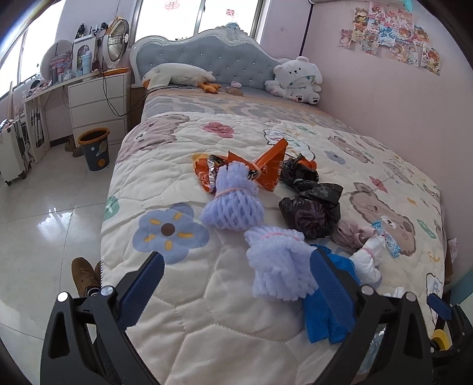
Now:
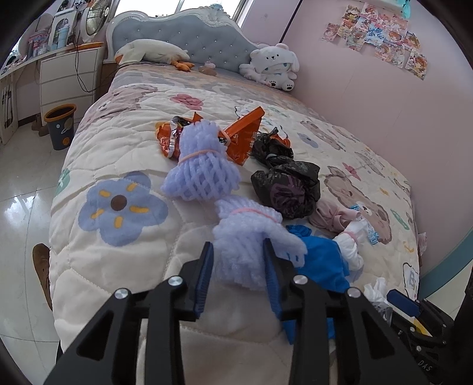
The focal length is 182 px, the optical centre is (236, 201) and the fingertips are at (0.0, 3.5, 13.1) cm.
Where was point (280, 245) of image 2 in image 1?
[305, 261]
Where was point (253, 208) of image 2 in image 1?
[278, 232]
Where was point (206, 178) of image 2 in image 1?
[234, 211]
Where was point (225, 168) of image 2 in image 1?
[250, 203]
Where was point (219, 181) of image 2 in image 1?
[245, 215]
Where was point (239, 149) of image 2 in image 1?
[268, 177]
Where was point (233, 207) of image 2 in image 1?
[261, 234]
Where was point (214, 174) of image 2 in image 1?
[240, 209]
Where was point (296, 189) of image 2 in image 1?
[317, 213]
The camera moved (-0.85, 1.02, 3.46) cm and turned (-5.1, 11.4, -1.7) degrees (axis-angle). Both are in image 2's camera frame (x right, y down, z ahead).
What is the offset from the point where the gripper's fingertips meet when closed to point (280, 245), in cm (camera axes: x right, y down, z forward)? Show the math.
Same point in image 1: (305, 261)
Lens distortion: too large to triangulate
Estimated depth ≈ 11.9 cm
Right of the camera ≈ 3.0 cm
Down from the camera ≈ 3.0 cm
From the fingertips = (right, down, depth) - fingertips = (3.0, 3.0, 11.9) - (0.0, 3.5, 13.1) = (3.0, -0.5, -1.2) cm
Between the fingers? maybe
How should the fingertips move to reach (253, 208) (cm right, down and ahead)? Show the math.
Same point in image 1: (278, 232)
Lens distortion: small
Corrected for the turn = (278, 232) rotated by (5.1, -11.4, 1.7) degrees = (240, 216)
Shift in x = 240 - 253 = -13 px
Pixels from centre = 240 - 236 = 4 px
Depth = (focal length × move right - pixels from centre × move ahead) / shift = (182 × (-0.85) - 4 × 3.46) / (-13) = (-154.7 - 13.84) / (-13) = -168.54 / (-13) = 13.0 cm
Right of the camera = (x - centre x) × depth / focal length = (253 - 236) × 13.0 / 182 = 1.2 cm
Down from the camera = (y - centre y) × depth / focal length = (208 - 201) × 13.0 / 182 = 0.5 cm
From the fingertips = (right, down, depth) - fingertips = (1.2, 0.5, 13.0) - (0.0, 3.5, 13.1) = (1.2, -3.0, -0.1) cm
Between the fingers? no
